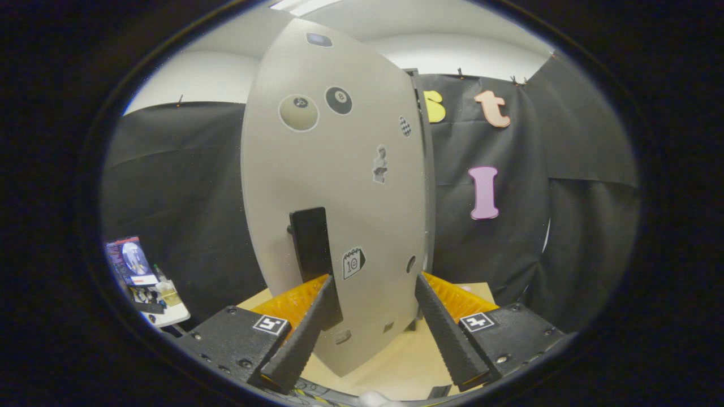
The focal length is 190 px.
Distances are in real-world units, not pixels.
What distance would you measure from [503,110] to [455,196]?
0.64m

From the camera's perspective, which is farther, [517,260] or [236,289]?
[236,289]

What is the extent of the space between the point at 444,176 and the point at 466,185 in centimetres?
12.7

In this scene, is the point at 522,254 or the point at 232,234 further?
the point at 232,234

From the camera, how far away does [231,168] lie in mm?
893

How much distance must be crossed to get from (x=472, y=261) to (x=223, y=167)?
5.226ft

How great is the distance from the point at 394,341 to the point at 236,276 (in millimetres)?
1084

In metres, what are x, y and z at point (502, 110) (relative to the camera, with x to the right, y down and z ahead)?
(0.709, -0.607, 0.634)

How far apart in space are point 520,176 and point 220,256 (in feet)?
5.93

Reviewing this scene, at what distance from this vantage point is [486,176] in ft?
2.50

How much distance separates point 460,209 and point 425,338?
68.6 centimetres

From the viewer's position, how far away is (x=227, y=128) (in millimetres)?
823

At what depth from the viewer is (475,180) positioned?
0.79 m

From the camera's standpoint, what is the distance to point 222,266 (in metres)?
0.89

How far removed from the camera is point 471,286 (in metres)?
0.78

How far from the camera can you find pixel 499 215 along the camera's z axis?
0.77 metres

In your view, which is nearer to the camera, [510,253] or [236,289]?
[510,253]

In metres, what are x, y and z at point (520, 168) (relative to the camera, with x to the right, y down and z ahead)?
(0.762, -0.242, 0.673)

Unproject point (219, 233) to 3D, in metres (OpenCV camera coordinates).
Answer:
(-0.932, 0.161, 0.878)

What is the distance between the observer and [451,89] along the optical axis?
0.73 meters

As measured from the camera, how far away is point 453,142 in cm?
79.5
